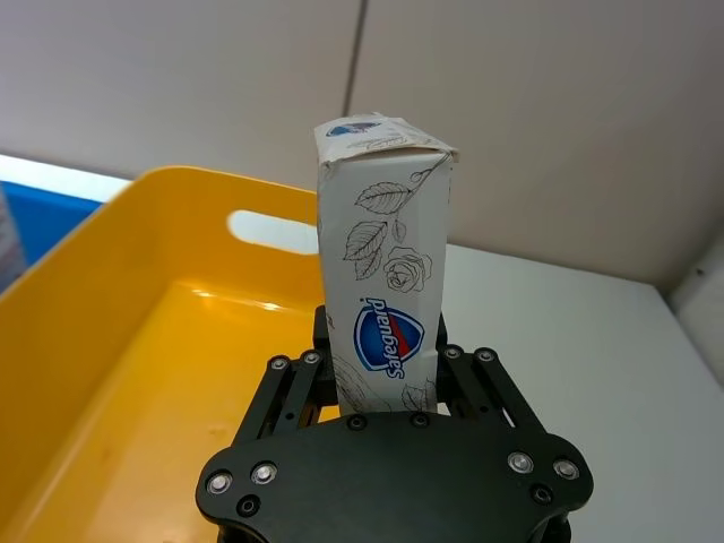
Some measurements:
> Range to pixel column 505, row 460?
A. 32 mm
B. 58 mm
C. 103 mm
C. 103 mm
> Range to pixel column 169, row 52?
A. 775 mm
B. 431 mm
B. 431 mm
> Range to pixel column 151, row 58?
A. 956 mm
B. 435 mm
B. 435 mm
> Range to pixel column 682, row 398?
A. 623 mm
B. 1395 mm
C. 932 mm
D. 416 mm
D. 416 mm
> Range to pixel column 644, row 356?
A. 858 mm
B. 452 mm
B. 452 mm
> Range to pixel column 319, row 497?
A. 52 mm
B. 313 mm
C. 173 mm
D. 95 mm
D. 95 mm
